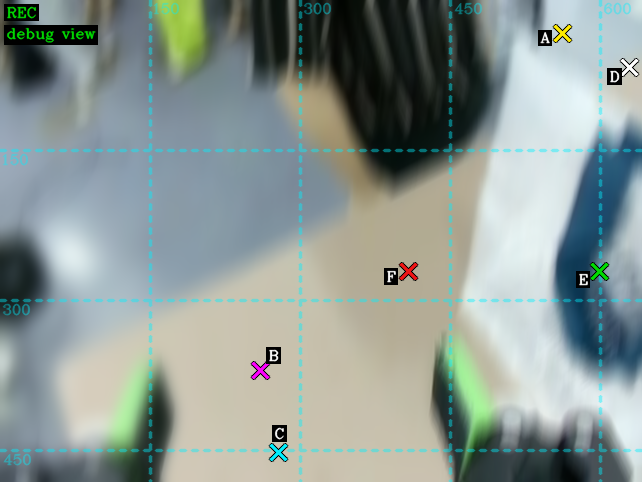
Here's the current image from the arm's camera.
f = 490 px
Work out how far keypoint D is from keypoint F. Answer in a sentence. The straight-line distance between keypoint D and keypoint F is 21.2 inches.
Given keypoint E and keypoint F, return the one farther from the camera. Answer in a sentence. Depth comparison of keypoint E and keypoint F: the farther is keypoint F.
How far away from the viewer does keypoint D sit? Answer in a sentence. In camera coordinates, keypoint D has a depth of 26.4 inches.
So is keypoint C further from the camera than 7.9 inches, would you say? yes
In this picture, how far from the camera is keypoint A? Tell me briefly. The depth of keypoint A is 69.0 inches.
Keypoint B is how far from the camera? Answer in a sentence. The photo places keypoint B at a depth of 20.6 inches.
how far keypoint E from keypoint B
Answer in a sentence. The estimated distance from keypoint B to keypoint E is 14.0 inches.
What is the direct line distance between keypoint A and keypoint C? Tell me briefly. Keypoint A and keypoint C are 77.9 inches apart.
